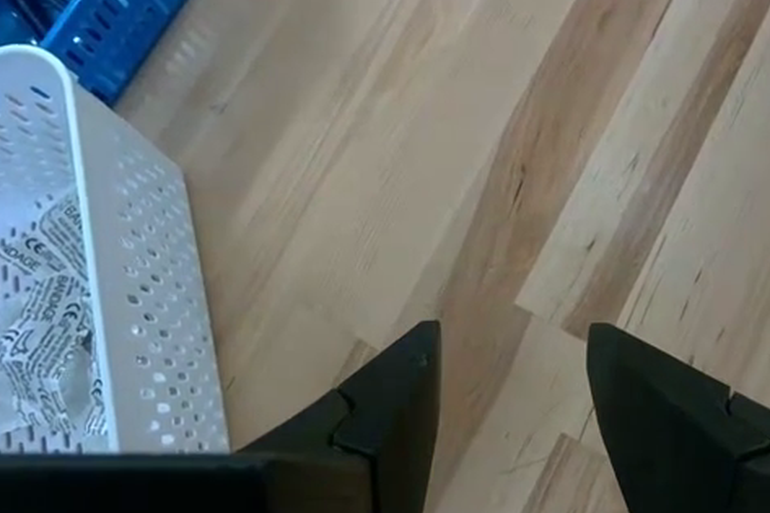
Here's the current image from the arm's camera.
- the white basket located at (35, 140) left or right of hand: left
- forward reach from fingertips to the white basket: 13 cm
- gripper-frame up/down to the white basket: up: 3 cm
